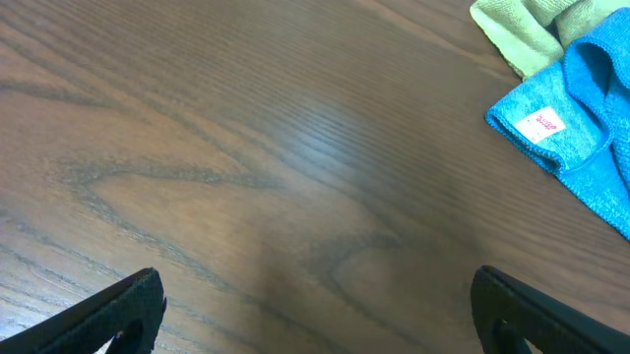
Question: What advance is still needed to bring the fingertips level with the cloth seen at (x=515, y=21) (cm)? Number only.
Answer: 24.2

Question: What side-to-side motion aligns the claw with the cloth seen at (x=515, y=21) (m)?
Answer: 0.179 right

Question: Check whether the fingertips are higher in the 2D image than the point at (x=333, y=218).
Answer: no

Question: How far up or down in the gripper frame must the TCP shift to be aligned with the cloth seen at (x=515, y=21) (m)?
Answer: 0.080 up

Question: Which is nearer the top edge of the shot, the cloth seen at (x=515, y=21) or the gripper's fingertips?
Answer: the cloth seen at (x=515, y=21)

